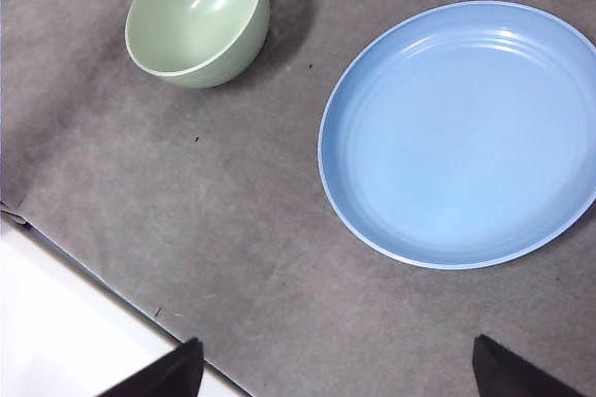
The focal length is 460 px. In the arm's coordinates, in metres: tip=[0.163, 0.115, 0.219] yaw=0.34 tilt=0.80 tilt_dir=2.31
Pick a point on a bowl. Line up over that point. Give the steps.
Bowl: at (198, 37)
Where the gripper would land: (452, 388)
Offset right in the picture ≈ -0.216 m
Offset up in the picture ≈ 0.328 m
Picture right, in the arm's axes = (cos(yaw), sin(yaw)) = (cos(0.34), sin(0.34)) = (0.943, 0.333)
Picture up, in the arm's axes = (-sin(yaw), cos(yaw)) = (-0.333, 0.943)
Move = offset right × picture right + offset up × picture up = -0.216 × (0.943, 0.333) + 0.328 × (-0.333, 0.943) = (-0.313, 0.237) m
Goal = tip + move = (0.163, 0.115) + (-0.313, 0.237) = (-0.150, 0.352) m
Length of the move = √((-0.313)² + 0.237²) = 0.393 m
Lined up already (within 0.02 m)? 0.393 ≥ 0.02, so no
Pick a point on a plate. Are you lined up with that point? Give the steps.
Plate: at (469, 134)
Where the gripper would land: (452, 388)
Offset right in the picture ≈ 0.027 m
Offset up in the picture ≈ 0.173 m
Picture right, in the arm's axes = (cos(yaw), sin(yaw)) = (cos(0.34), sin(0.34)) = (0.943, 0.333)
Picture up, in the arm's axes = (-sin(yaw), cos(yaw)) = (-0.333, 0.943)
Move = offset right × picture right + offset up × picture up = 0.027 × (0.943, 0.333) + 0.173 × (-0.333, 0.943) = (-0.032, 0.172) m
Goal = tip + move = (0.163, 0.115) + (-0.032, 0.172) = (0.131, 0.287) m
Length of the move = √((-0.032)² + 0.172²) = 0.175 m
Lined up (within 0.02 m)? 0.175 ≥ 0.02, so no
